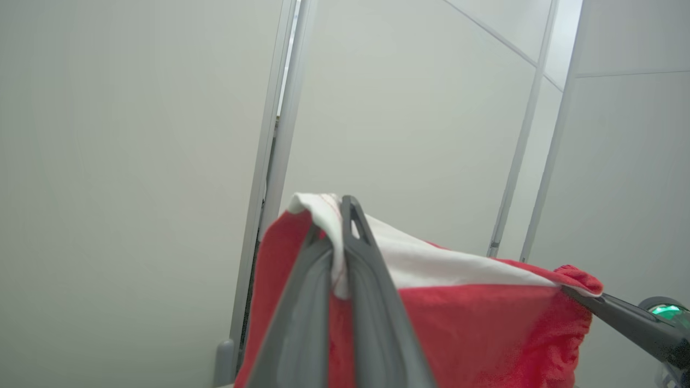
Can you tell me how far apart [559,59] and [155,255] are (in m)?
1.54

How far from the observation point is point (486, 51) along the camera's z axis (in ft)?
2.85

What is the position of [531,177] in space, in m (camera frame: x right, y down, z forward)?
(0.820, -0.073, 1.154)

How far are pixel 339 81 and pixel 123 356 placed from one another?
2.527ft

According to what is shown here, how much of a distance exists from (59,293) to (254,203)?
0.38 meters

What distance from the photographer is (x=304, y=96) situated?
2.020ft

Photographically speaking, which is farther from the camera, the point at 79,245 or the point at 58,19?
the point at 79,245

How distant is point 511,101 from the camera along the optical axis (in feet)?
3.28

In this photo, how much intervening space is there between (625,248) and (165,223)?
1.30 m

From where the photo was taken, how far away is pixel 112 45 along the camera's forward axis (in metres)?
0.42

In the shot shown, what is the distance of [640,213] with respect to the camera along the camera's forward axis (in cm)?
79.4

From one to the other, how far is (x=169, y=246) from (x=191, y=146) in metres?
0.21

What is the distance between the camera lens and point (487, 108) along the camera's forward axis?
0.94m

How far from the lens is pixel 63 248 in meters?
0.45

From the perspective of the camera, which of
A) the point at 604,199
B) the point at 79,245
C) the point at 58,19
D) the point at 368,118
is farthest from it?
the point at 604,199

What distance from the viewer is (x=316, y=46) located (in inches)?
23.56

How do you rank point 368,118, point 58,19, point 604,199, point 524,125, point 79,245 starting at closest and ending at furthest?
point 58,19
point 79,245
point 368,118
point 604,199
point 524,125

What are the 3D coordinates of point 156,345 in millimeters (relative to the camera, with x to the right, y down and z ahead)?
(-409, 330, 570)

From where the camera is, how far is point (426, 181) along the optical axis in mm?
876

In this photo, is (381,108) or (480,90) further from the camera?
(480,90)

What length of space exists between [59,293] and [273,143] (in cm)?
49.2

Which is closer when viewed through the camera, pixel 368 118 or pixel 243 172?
pixel 243 172

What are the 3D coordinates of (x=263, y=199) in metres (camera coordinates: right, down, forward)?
(-0.193, 0.013, 0.633)
